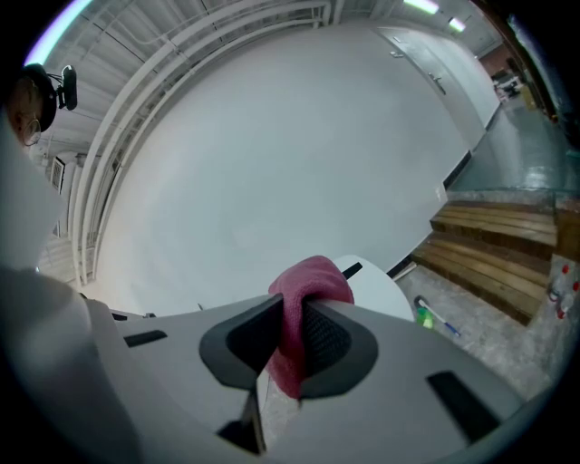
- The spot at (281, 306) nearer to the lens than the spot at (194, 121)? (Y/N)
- Y.
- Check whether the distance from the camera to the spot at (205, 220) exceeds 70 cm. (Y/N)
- Y.
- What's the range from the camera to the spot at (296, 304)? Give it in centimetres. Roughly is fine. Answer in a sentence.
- From the lens, the spot at (296, 304) is about 9 cm away.
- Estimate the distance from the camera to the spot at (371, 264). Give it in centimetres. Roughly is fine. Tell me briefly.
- The depth of the spot at (371, 264) is 62 cm.
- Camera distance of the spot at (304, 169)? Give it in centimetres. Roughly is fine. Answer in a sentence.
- Measured from the camera, the spot at (304, 169) is 87 cm away.
